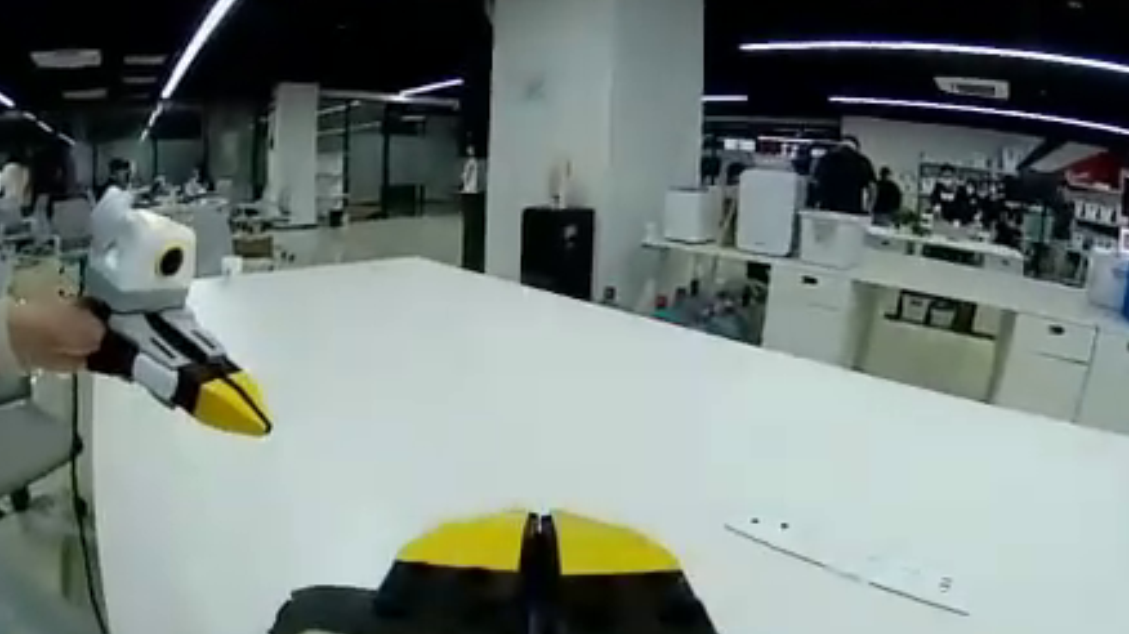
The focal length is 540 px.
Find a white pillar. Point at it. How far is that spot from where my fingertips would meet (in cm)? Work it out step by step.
Where the fingertips would meet: pixel (575, 479), depth ≈ 12.8 cm
White pillar: pixel (578, 112), depth ≈ 297.8 cm
Forward = object depth − fingertip depth = 297.8 − 12.8 = 285.0 cm
Right of the fingertips ≈ 26.3 cm
Down from the fingertips ≈ -87.8 cm
Distance = √(forward² + right² + down²) = √(285.0² + 26.3² + (-87.8)²) = 299.4 cm
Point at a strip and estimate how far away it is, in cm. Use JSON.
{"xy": [841, 560], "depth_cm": 42.1}
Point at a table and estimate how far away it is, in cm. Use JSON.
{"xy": [527, 395], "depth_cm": 85.6}
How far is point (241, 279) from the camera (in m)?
1.55
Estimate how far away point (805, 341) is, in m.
2.18
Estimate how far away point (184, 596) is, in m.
0.34
